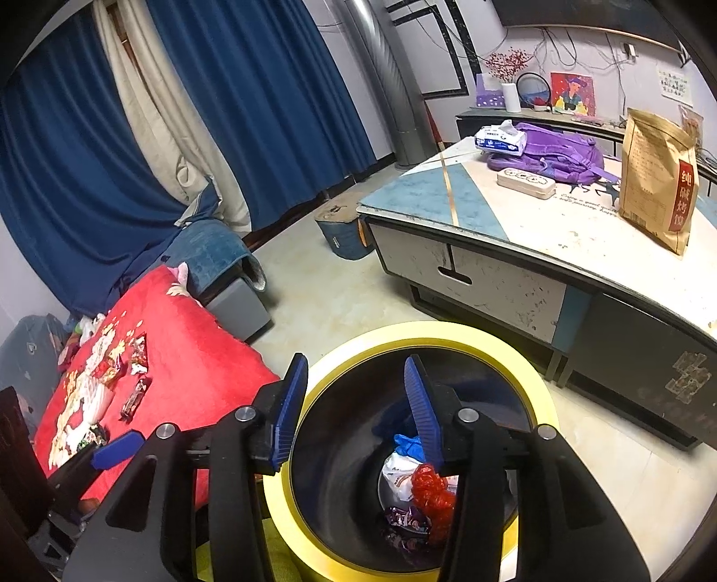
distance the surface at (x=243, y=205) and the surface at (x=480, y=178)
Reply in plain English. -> Looks like 159.6cm.
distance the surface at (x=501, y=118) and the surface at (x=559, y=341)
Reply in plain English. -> Looks like 136.1cm.
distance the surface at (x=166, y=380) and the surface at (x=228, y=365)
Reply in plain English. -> Looks like 9.7cm.
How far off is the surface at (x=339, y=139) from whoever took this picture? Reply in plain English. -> 189.7cm, roughly.
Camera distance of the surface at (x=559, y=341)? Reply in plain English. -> Maybe 48.5cm.
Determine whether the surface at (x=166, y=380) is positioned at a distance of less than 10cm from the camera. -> no
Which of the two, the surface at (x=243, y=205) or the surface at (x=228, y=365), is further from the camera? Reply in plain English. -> Farther: the surface at (x=243, y=205)
